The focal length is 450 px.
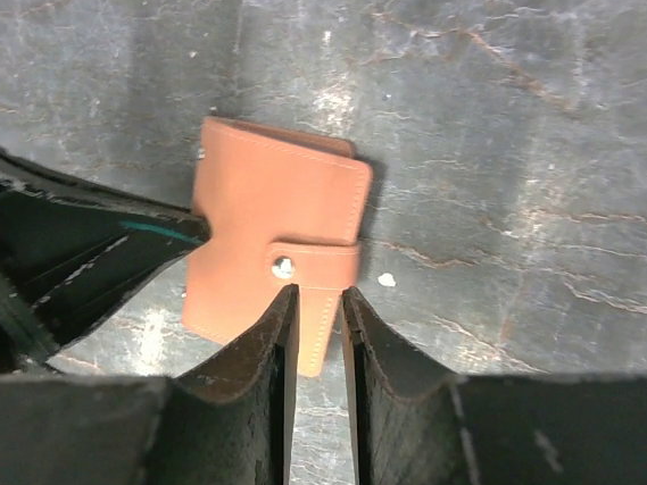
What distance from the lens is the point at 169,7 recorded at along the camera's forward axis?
0.20 m

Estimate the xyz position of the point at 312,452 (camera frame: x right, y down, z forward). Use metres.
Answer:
(-0.006, 0.113, 0.239)

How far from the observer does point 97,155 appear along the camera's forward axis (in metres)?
0.24

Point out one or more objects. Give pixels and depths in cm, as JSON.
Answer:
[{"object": "leather strap", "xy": [318, 327], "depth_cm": 20.1}]

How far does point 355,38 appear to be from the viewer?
6.99 inches

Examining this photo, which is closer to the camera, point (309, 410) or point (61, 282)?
point (61, 282)

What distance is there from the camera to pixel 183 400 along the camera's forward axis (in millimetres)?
35

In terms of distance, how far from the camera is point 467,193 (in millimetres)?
177

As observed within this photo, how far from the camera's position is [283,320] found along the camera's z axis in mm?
111

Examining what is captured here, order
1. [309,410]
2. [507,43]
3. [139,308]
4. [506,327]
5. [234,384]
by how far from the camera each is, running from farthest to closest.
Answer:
[139,308]
[309,410]
[506,327]
[507,43]
[234,384]

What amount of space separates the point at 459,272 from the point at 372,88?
0.276 ft

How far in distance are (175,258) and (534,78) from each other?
16.4 centimetres

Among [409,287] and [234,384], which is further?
[409,287]

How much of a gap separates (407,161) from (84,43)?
0.17 m

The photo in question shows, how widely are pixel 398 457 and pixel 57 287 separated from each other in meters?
0.16

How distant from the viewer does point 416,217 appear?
187 mm

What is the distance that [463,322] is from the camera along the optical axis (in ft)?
0.63

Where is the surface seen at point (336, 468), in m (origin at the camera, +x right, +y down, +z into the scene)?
(0.007, 0.121, 0.236)
